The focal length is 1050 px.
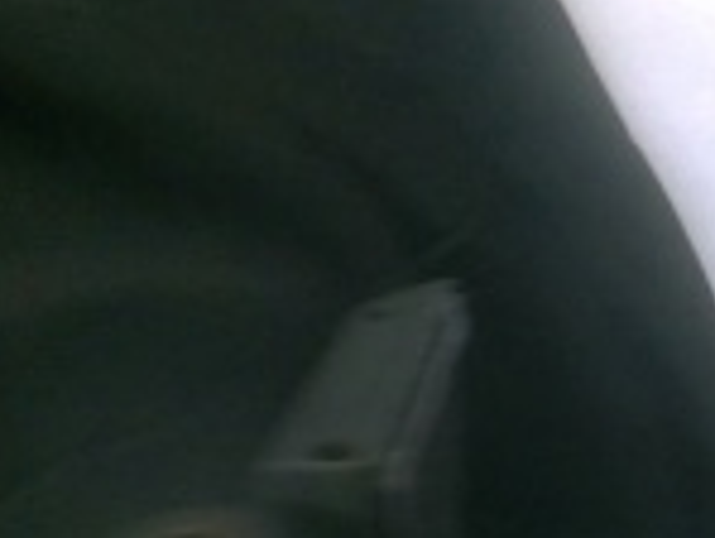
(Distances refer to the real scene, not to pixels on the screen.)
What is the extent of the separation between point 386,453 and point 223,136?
100 millimetres

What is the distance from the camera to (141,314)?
0.484 feet

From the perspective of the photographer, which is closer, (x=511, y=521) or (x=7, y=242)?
(x=511, y=521)

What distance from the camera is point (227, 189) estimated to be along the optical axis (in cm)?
15.8

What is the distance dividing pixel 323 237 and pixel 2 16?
7.9 cm

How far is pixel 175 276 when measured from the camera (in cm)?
15.1

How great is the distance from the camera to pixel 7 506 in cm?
13.2

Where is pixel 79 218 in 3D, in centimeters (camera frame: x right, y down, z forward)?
(-3.9, -0.7, 16.4)

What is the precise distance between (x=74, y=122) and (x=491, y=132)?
0.068 metres

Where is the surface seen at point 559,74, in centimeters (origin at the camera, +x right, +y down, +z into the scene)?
(3.0, -2.8, 15.1)

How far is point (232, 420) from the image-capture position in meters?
0.133

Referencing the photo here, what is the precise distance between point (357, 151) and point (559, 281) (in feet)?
0.134

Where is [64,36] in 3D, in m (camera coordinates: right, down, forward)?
(-0.046, -0.038, 0.186)

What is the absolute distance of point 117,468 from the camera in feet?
0.432

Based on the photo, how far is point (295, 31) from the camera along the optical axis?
0.577ft

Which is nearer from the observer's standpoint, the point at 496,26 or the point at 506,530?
the point at 506,530

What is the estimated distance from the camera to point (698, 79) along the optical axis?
0.153 meters

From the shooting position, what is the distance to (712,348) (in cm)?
11.4
